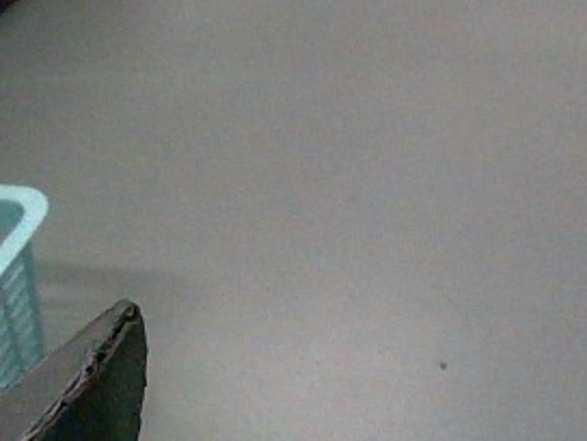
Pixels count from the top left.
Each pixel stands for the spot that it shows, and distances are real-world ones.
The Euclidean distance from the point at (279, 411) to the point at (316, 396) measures 34 millimeters.
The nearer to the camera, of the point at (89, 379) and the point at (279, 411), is the point at (89, 379).
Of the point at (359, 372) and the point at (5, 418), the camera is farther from the point at (359, 372).
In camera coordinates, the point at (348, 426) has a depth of 752 millimeters.
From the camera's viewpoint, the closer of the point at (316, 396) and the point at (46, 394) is the point at (46, 394).
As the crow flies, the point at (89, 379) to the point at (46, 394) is 5 millimeters.
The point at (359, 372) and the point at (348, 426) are 59 millimeters apart.
